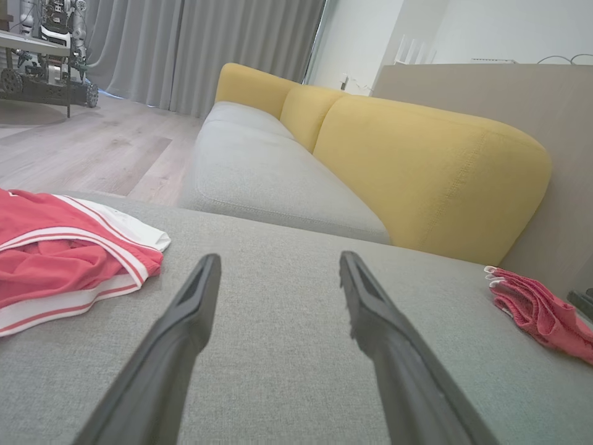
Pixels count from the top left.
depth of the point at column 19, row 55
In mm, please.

1989 millimeters

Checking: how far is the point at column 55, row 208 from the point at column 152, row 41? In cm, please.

350.3 centimeters

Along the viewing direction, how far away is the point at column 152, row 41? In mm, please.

2966 millimeters

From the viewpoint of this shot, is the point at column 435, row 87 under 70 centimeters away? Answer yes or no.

No

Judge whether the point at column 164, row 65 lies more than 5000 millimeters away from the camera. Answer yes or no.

No

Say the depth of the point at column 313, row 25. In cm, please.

316.8 centimeters

